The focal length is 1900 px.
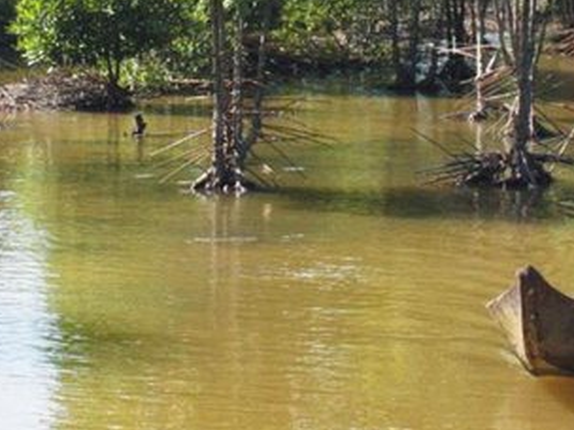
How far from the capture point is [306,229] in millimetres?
23847

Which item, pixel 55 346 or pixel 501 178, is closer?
pixel 55 346

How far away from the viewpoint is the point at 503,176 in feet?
90.8

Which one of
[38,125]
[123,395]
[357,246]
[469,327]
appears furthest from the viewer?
[38,125]

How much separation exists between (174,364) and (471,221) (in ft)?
30.1

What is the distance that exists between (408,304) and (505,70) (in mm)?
9919

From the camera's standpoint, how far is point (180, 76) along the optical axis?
3842cm

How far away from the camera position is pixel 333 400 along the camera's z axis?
15000mm

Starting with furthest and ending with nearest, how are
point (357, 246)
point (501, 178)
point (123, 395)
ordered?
point (501, 178)
point (357, 246)
point (123, 395)

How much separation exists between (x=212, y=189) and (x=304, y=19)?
299 inches

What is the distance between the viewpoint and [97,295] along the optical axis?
63.2 feet

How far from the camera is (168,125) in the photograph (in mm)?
35853

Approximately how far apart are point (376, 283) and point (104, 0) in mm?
16898

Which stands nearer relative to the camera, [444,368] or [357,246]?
[444,368]

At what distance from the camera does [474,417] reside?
14.5 meters

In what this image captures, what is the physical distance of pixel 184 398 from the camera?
14991 millimetres

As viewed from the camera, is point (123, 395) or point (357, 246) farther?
point (357, 246)

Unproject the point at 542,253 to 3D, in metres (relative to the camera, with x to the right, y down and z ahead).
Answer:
(2.99, 0.45, 22.29)

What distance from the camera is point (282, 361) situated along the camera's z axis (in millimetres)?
16441

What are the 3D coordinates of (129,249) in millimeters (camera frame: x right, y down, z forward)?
(-1827, 404, 22046)

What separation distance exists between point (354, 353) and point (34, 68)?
32744mm

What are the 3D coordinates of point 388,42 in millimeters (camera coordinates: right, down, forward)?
(2710, -4629, 50777)

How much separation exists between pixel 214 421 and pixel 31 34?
2332 cm
